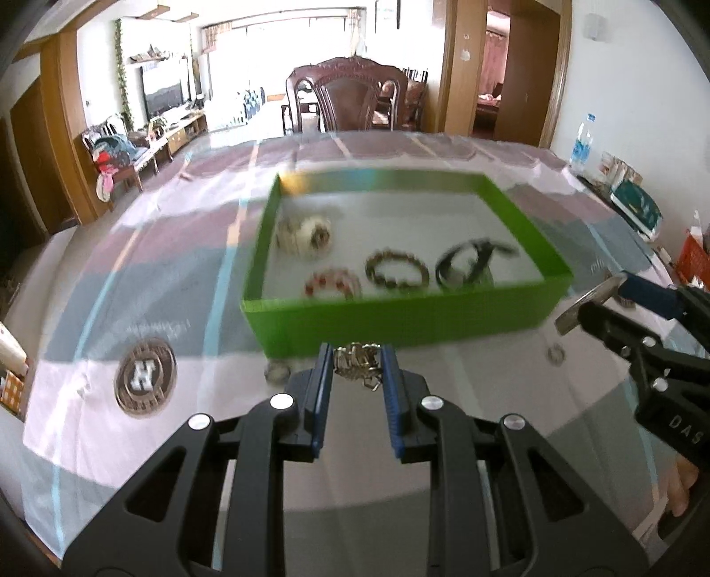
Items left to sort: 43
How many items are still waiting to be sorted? There are 43 items left to sort.
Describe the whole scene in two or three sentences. A black two-fingered gripper holds a small silvery object above a table covered with a cloth. On the table is an open green-sided tray holding several ring-shaped items that look like bracelets. Behind it is a bright living room with chairs, a television and a large window.
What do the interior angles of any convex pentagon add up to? They add up to 540 degrees.
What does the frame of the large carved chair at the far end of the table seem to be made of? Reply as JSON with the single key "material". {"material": "wood"}
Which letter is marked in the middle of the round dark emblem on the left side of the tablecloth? The emblem has a letter H in the middle.
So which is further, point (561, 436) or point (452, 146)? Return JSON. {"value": "point (452, 146)"}
